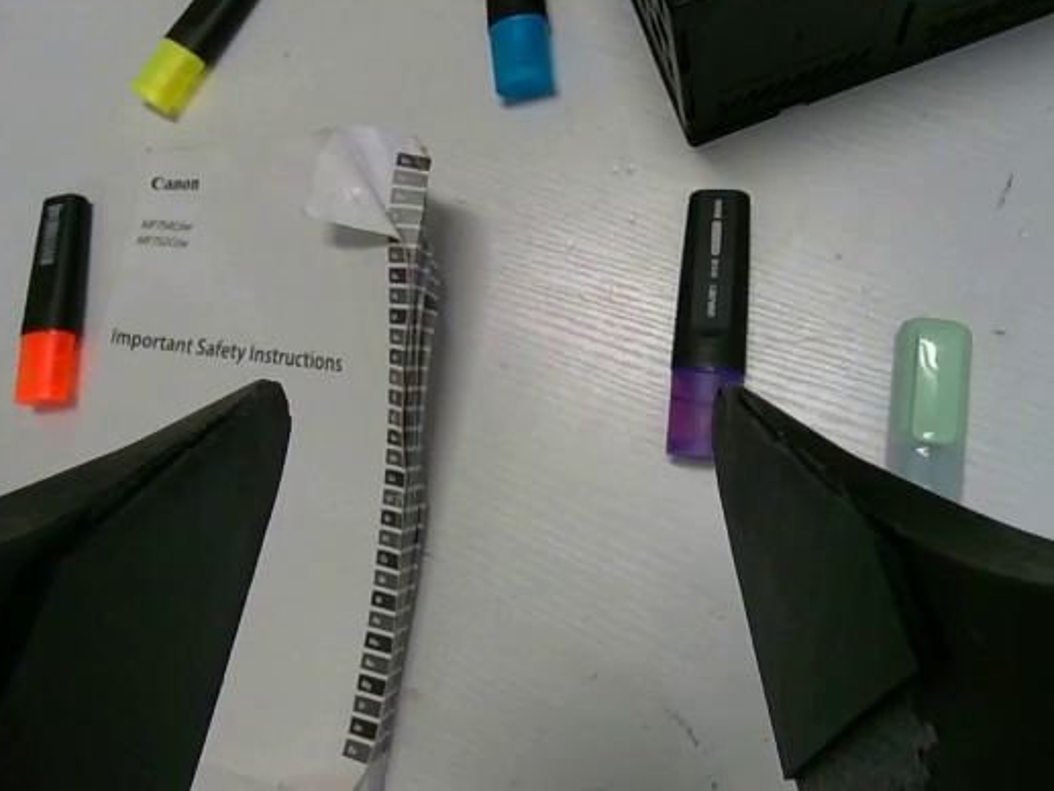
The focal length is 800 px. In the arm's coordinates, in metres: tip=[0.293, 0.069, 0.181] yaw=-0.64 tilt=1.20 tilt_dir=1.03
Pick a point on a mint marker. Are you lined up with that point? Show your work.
Mint marker: at (934, 394)
Spot straight below the gripper: (624, 484)
Error right in the image ≈ 0.112 m
Error up in the image ≈ 0.029 m
Image right, in the arm's axes = (cos(yaw), sin(yaw)) = (cos(-0.64), sin(-0.64)) = (0.802, -0.597)
Image up, in the arm's axes = (-sin(yaw), cos(yaw)) = (0.597, 0.802)
Move = error right × image right + error up × image up = 0.112 × (0.802, -0.597) + 0.029 × (0.597, 0.802) = (0.107, -0.044) m
Goal = tip + move = (0.293, 0.069) + (0.107, -0.044) = (0.400, 0.025) m
Length of the move = √(0.107² + (-0.044)²) = 0.116 m
Lined up (within 0.02 m)? 0.116 ≥ 0.02, so no
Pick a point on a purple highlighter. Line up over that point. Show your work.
Purple highlighter: at (710, 325)
Spot straight below the gripper: (624, 484)
Error right in the image ≈ 0.036 m
Error up in the image ≈ 0.057 m
Image right, in the arm's axes = (cos(yaw), sin(yaw)) = (cos(-0.64), sin(-0.64)) = (0.802, -0.597)
Image up, in the arm's axes = (-sin(yaw), cos(yaw)) = (0.597, 0.802)
Move = error right × image right + error up × image up = 0.036 × (0.802, -0.597) + 0.057 × (0.597, 0.802) = (0.063, 0.024) m
Goal = tip + move = (0.293, 0.069) + (0.063, 0.024) = (0.356, 0.093) m
Length of the move = √(0.063² + 0.024²) = 0.067 m
Lined up before moving (within 0.02 m)? 0.067 ≥ 0.02, so no
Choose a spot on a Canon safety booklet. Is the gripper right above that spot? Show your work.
Canon safety booklet: at (229, 347)
Spot straight below the gripper: (624, 484)
Error right in the image ≈ -0.173 m
Error up in the image ≈ 0.060 m
Image right, in the arm's axes = (cos(yaw), sin(yaw)) = (cos(-0.64), sin(-0.64)) = (0.802, -0.597)
Image up, in the arm's axes = (-sin(yaw), cos(yaw)) = (0.597, 0.802)
Move = error right × image right + error up × image up = -0.173 × (0.802, -0.597) + 0.060 × (0.597, 0.802) = (-0.103, 0.151) m
Goal = tip + move = (0.293, 0.069) + (-0.103, 0.151) = (0.190, 0.220) m
Length of the move = √((-0.103)² + 0.151²) = 0.183 m
Lined up (within 0.02 m)? 0.183 ≥ 0.02, so no
